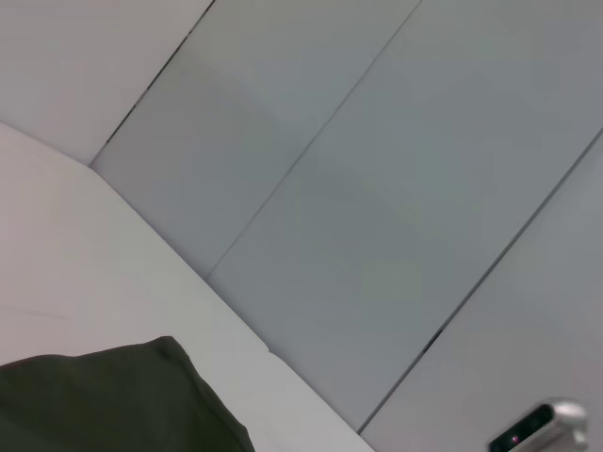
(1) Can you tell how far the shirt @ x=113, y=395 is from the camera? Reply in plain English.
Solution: Approximately 470 millimetres.
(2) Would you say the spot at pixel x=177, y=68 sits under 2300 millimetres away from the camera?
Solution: Yes
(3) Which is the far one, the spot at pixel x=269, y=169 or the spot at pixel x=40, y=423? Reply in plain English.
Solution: My answer is the spot at pixel x=269, y=169.
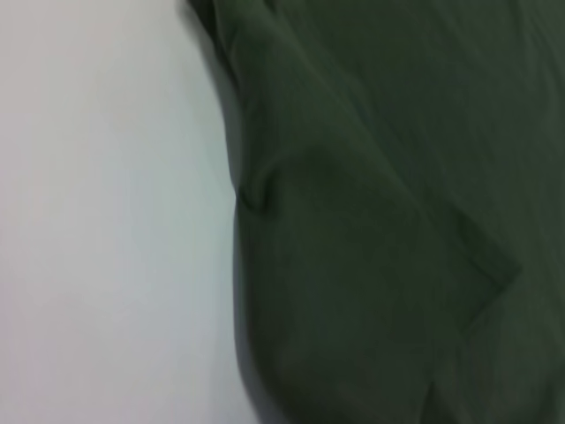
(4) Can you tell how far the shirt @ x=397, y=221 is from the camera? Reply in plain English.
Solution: Approximately 258 millimetres.
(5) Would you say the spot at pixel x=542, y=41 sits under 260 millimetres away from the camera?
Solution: No
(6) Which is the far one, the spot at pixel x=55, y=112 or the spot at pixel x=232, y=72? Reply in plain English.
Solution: My answer is the spot at pixel x=232, y=72.
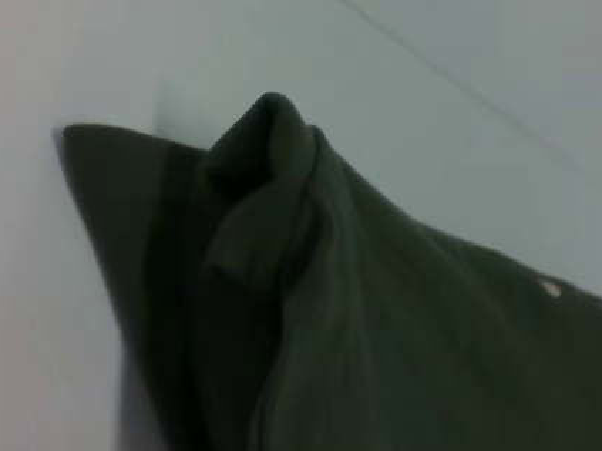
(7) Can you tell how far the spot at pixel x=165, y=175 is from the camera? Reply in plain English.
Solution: Approximately 227 millimetres.
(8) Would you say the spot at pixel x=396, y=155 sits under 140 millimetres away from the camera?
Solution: No
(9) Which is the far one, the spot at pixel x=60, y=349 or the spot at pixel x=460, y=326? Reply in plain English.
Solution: My answer is the spot at pixel x=460, y=326.
